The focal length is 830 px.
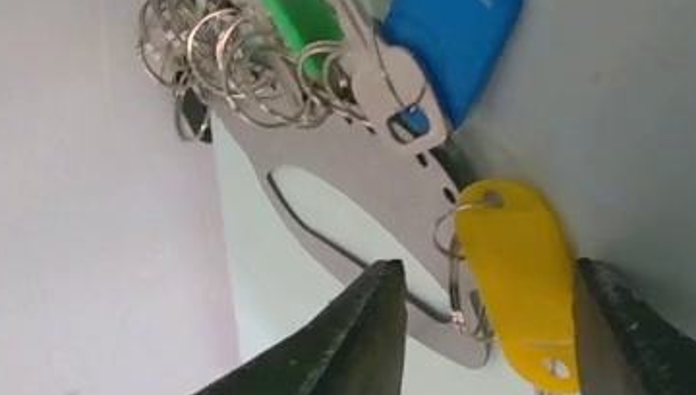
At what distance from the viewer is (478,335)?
0.617ft

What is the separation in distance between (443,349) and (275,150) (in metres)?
0.076

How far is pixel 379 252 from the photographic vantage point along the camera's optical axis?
0.228m

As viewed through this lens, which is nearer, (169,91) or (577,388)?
(577,388)

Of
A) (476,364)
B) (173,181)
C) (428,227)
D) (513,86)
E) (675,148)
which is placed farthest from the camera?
(173,181)

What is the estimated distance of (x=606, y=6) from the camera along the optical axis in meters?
0.110

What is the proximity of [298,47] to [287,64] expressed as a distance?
0.046 feet

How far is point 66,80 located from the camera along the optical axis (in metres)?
0.278

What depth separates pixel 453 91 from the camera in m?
0.142

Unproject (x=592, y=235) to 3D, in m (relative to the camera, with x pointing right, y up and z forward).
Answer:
(0.042, -0.006, 0.138)

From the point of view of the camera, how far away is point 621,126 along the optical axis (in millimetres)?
119

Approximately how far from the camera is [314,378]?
9.3cm

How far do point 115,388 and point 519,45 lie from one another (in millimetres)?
398

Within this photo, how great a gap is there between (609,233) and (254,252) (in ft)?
0.779

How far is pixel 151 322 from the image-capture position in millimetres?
442

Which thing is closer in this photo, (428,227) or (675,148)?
(675,148)

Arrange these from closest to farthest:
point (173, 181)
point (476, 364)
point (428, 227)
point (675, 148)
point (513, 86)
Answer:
point (675, 148)
point (513, 86)
point (428, 227)
point (476, 364)
point (173, 181)

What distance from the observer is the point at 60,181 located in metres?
0.315

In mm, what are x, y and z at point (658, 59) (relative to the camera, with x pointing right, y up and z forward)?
(41, 19, 106)

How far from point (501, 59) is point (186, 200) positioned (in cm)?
25.4

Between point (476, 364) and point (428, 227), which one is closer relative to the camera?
point (428, 227)

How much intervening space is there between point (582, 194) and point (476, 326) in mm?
57

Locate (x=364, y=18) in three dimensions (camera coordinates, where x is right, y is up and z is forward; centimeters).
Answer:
(0.4, 3.3, 15.5)
